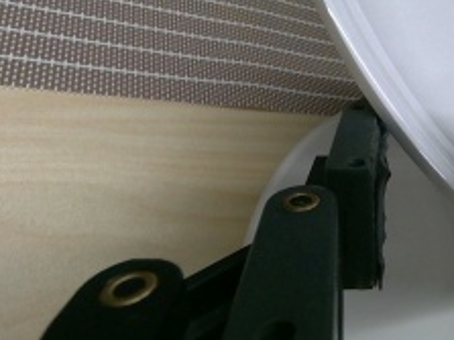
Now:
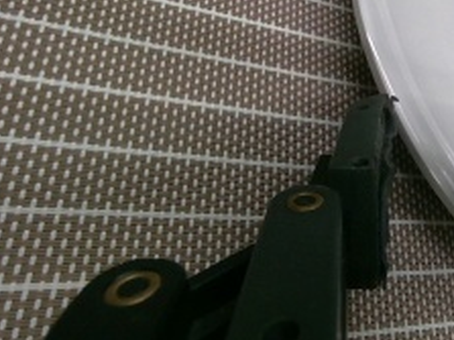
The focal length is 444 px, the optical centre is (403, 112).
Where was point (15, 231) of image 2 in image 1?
[6, 10]
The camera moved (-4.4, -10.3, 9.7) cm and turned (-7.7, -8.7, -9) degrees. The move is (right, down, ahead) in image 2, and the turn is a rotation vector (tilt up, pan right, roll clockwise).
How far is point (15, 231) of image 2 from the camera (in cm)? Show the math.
In image 1: (6, 10)
Lens distortion: too large to triangulate
Estimated depth ≈ 7.8 cm
